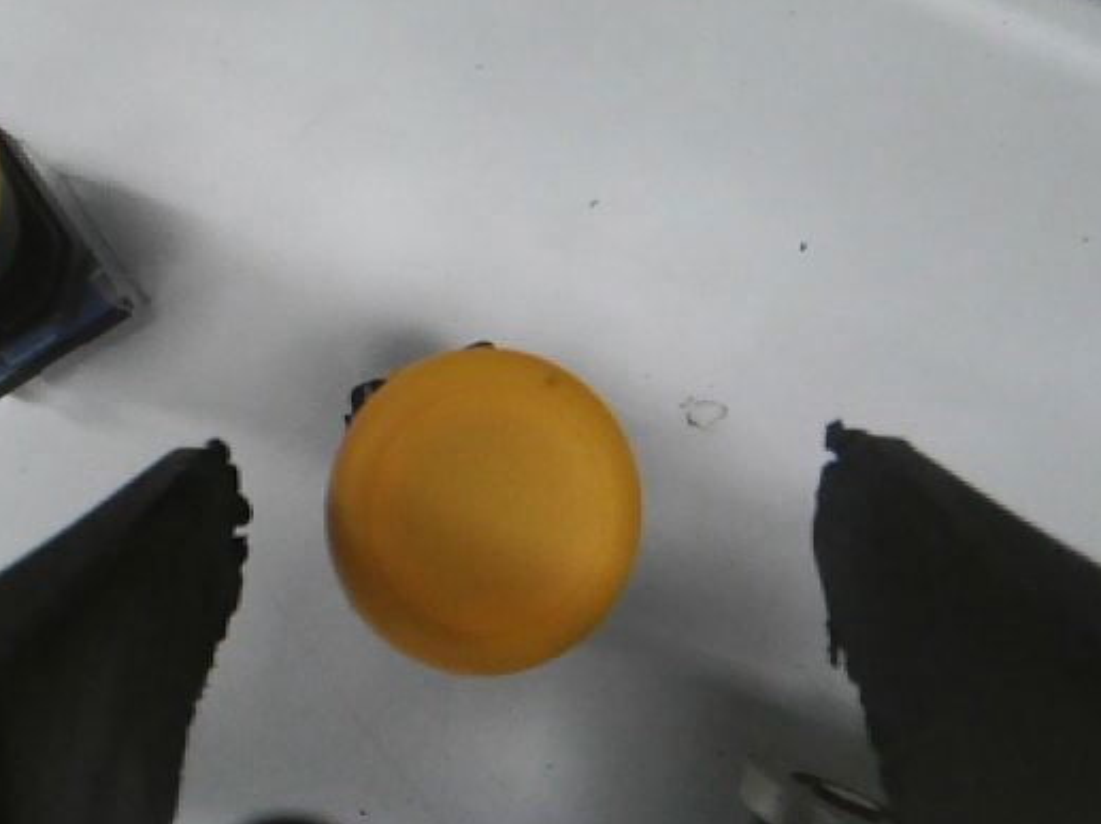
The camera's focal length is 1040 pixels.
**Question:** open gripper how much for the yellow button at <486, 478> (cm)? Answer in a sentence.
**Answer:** The yellow button at <486, 478> is approximately 3.8cm in width.

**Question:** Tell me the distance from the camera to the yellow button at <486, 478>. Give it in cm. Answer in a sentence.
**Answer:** The distance from the camera to the yellow button at <486, 478> is 12.7cm.

